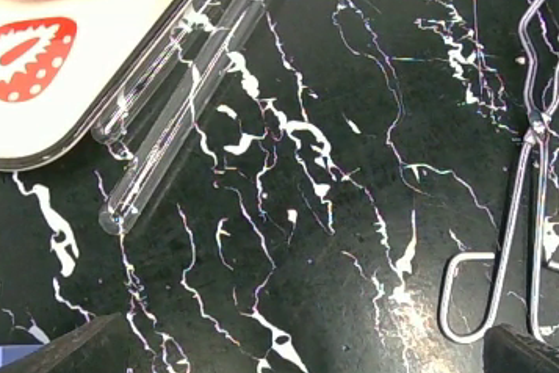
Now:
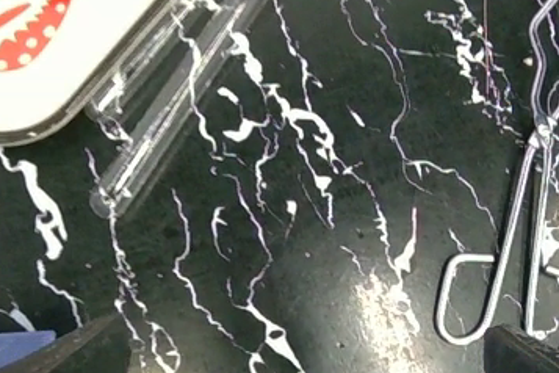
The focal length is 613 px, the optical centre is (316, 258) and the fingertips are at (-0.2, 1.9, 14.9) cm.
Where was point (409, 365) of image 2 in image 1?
[414, 366]
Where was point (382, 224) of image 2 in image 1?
[382, 228]
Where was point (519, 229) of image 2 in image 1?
[519, 226]
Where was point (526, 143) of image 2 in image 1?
[522, 140]
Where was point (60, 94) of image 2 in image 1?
[68, 119]
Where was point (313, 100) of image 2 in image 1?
[309, 111]
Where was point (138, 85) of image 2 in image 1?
[141, 106]
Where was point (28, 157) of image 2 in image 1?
[42, 181]
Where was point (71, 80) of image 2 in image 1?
[77, 105]
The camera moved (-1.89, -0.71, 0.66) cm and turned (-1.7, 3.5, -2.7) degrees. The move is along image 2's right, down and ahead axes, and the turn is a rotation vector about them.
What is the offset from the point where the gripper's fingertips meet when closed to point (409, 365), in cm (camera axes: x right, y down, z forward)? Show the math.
In image 1: (414, 366)
Lens distortion: small
With the camera's turn undone = (414, 366) rotated by (1.7, -3.5, 2.7) degrees = (371, 350)
Disparity in x = 371 − 409 = -38 px
Pixels from centre = 371 − 316 = 55 px
Depth = (focal length × move right − pixels from centre × move ahead) ÷ disparity = (613 × (-1.89) − 55 × 0.66) ÷ (-38) = (-1158.57 − 36.3) ÷ (-38) = -1194.87 ÷ (-38) = 31.4 cm
Right of the camera = (x − centre x) × depth ÷ focal length = (409 − 316) × 31.4 ÷ 613 = 4.8 cm
Down from the camera = (y − centre y) × depth ÷ focal length = (365 − 258) × 31.4 ÷ 613 = 5.5 cm
From the fingertips = (right, down, depth) − fingertips = (4.8, 5.5, 31.4) − (-0.2, 1.9, 14.9) = (5.0, 3.6, 16.5) cm
Would closing now pinch that exact spot? no
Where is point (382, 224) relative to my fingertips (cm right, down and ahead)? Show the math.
In image 1: (382, 228)
Lens distortion: small
With the camera's turn undone = (382, 228) rotated by (1.7, -3.5, 2.7) degrees = (346, 212)
Disparity in x = 346 − 382 = -36 px
Pixels from centre = 346 − 316 = 30 px
Depth = (focal length × move right − pixels from centre × move ahead) ÷ disparity = (613 × (-1.89) − 30 × 0.66) ÷ (-36) = (-1158.57 − 19.8) ÷ (-36) = -1178.37 ÷ (-36) = 32.7 cm
Right of the camera = (x − centre x) × depth ÷ focal length = (382 − 316) × 32.7 ÷ 613 = 3.5 cm
Down from the camera = (y − centre y) × depth ÷ focal length = (224 − 258) × 32.7 ÷ 613 = -1.8 cm
From the fingertips = (right, down, depth) − fingertips = (3.5, -1.8, 32.7) − (-0.2, 1.9, 14.9) = (3.7, -3.7, 17.8) cm
Would closing now pinch that exact spot? no
